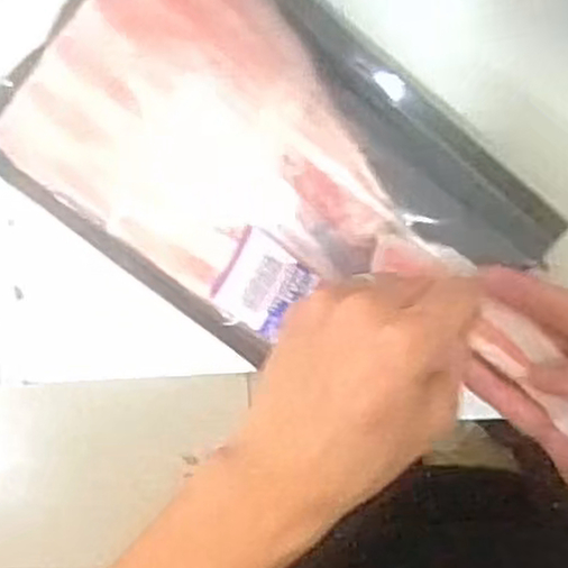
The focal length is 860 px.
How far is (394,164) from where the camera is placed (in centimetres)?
45.8

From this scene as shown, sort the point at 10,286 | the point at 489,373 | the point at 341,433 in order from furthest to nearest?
the point at 10,286
the point at 489,373
the point at 341,433

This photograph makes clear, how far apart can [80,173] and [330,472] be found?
0.23 meters

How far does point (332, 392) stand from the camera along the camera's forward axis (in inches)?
14.21

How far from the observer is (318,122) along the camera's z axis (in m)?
0.47

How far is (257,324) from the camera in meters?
0.47

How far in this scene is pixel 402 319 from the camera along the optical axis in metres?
0.36

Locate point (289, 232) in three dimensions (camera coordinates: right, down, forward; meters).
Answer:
(0.003, -0.028, 0.469)

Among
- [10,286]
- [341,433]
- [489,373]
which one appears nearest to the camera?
[341,433]

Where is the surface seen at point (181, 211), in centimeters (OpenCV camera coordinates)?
(-5.7, -4.0, 48.0)

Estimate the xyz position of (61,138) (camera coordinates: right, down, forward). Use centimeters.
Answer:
(-12.5, -8.2, 48.2)

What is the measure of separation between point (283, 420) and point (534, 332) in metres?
0.14

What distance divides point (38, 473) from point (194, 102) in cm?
150.4

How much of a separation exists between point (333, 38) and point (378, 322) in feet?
0.61

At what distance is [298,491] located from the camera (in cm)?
36.5

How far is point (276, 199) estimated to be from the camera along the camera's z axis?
18.57 inches

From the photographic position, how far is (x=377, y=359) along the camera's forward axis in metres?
0.35

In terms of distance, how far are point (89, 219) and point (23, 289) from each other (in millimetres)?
65

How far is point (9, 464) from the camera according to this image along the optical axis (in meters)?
1.77

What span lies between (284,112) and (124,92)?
0.09m

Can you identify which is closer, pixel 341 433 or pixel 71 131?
pixel 341 433

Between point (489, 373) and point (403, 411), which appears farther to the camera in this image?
point (489, 373)

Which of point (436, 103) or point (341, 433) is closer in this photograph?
point (341, 433)
